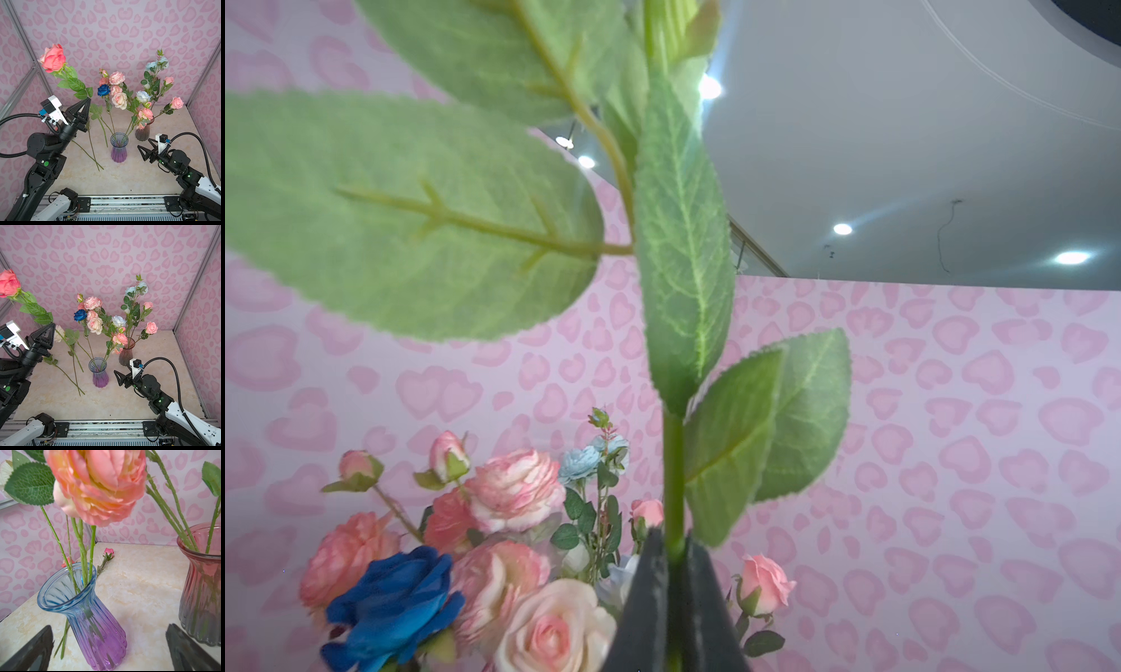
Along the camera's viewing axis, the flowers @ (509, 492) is 273 mm out.
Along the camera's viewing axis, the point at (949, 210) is 2171 mm out.
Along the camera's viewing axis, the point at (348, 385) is 494 mm out.
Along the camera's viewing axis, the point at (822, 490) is 781 mm out.
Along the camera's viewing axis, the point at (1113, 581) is 524 mm out.
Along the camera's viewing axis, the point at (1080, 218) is 2035 mm out.
